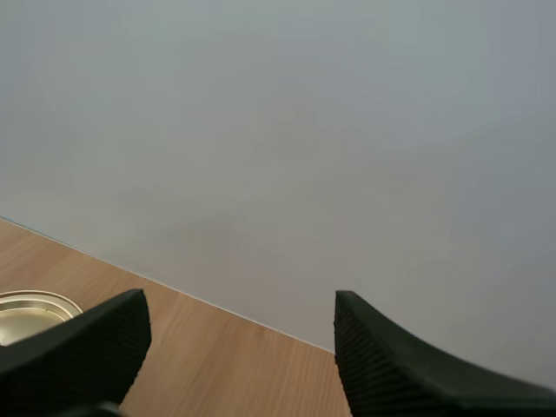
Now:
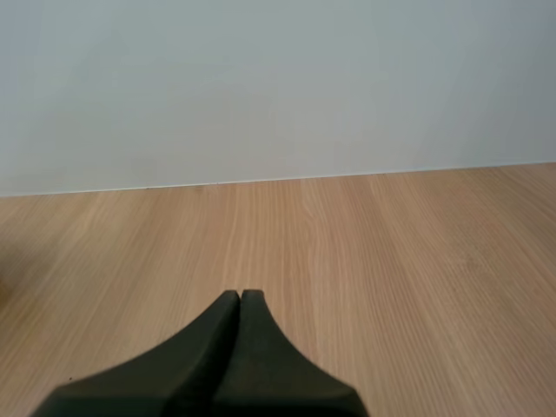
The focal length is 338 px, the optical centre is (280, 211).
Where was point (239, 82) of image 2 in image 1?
[331, 285]
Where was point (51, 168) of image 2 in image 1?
[150, 262]
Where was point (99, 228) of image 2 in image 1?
[169, 346]
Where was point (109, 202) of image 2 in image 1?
[184, 312]
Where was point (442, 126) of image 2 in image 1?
hidden
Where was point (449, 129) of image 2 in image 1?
hidden
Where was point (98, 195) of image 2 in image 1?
[178, 297]
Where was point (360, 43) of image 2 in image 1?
[454, 309]
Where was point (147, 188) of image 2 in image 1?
[218, 308]
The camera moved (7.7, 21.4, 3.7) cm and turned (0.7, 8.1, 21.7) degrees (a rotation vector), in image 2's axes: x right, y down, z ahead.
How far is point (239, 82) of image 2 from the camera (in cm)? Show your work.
Match in image 1: (331, 285)
Lens distortion: small
Corrected for the turn = (331, 285) rotated by (-0.7, -8.1, -21.7) degrees = (308, 273)
Disparity in y = 273 - 82 = 191 px
Pixels from centre = 273 - 211 = 62 px
Depth = (focal length * move down - pixels from centre * move ahead) / disparity = (338 * 21.4 - 62 * 3.7) / 191 = (7233.2 - 229.4) / 191 = 7003.8 / 191 = 36.7 cm
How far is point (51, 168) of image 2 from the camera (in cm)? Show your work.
Match in image 1: (150, 262)
Lens distortion: small
Corrected for the turn = (150, 262) rotated by (-0.7, -8.1, -21.7) degrees = (124, 326)
Disparity in y = 326 - 168 = 158 px
Pixels from centre = 326 - 211 = 115 px
Depth = (focal length * move down - pixels from centre * move ahead) / disparity = (338 * 21.4 - 115 * 3.7) / 158 = (7233.2 - 425.5) / 158 = 6807.7 / 158 = 43.1 cm
